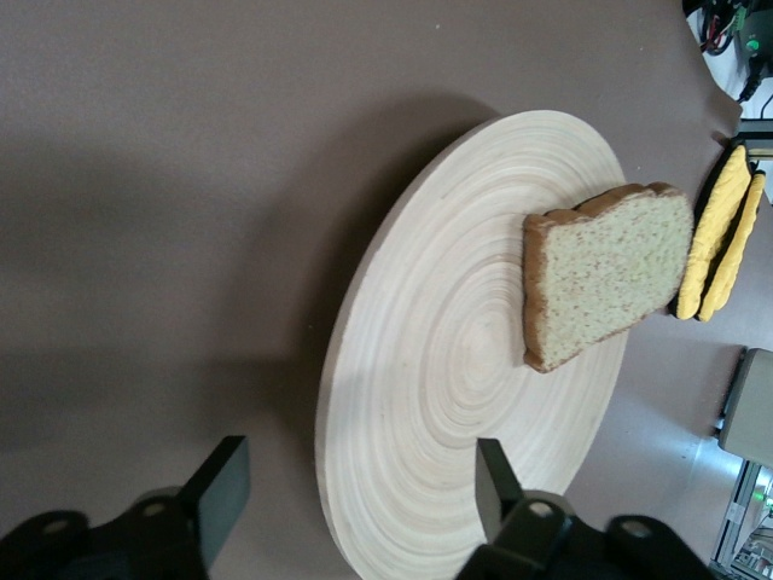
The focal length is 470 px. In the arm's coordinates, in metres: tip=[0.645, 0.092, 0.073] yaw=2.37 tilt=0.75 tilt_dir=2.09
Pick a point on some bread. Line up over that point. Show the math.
Bread: at (605, 260)
Spot straight below the gripper: (260, 397)
Offset right in the picture ≈ 0.237 m
Offset up in the picture ≈ 0.036 m
Picture right, in the arm's axes = (cos(yaw), sin(yaw)) = (cos(2.37), sin(2.37)) = (-0.717, 0.697)
Picture up, in the arm's axes = (-sin(yaw), cos(yaw)) = (-0.697, -0.717)
Move = offset right × picture right + offset up × picture up = 0.237 × (-0.717, 0.697) + 0.036 × (-0.697, -0.717) = (-0.195, 0.139) m
Goal = tip + move = (0.645, 0.092) + (-0.195, 0.139) = (0.450, 0.231) m
Length of the move = √((-0.195)² + 0.139²) = 0.239 m
Lined up already (within 0.02 m)? 0.239 ≥ 0.02, so no
